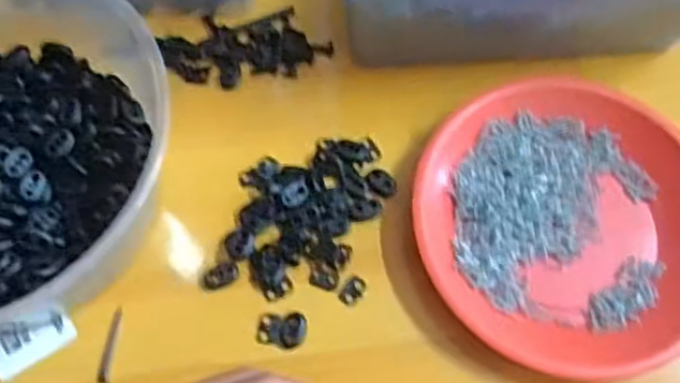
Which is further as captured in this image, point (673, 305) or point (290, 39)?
point (290, 39)

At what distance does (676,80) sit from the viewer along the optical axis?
0.526m

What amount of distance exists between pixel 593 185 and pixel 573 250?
49 mm

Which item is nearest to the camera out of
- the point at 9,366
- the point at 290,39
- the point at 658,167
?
the point at 9,366

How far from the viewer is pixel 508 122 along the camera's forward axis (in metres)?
0.465

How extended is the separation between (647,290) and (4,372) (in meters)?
0.392

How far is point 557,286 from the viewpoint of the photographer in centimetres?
43.2

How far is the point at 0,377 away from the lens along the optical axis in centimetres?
40.5

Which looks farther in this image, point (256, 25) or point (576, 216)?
point (256, 25)

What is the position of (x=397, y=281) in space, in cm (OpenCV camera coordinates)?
(3.6, 5.7, 43.5)

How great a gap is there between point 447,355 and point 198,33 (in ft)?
0.925

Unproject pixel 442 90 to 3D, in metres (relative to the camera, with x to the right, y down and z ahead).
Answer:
(0.085, -0.084, 0.571)

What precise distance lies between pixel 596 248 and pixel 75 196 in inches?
13.07

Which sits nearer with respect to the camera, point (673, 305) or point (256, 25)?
point (673, 305)

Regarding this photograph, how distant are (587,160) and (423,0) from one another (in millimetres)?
154

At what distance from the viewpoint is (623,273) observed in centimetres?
43.6

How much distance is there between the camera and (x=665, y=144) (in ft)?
1.468

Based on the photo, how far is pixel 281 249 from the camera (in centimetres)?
43.5

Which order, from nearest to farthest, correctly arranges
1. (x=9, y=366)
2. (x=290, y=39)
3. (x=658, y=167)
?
(x=9, y=366), (x=658, y=167), (x=290, y=39)

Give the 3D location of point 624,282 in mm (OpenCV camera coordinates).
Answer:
(179, 57, 433)

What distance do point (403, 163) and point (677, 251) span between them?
0.181 metres

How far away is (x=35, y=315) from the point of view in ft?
1.373

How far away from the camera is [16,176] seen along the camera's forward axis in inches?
16.78
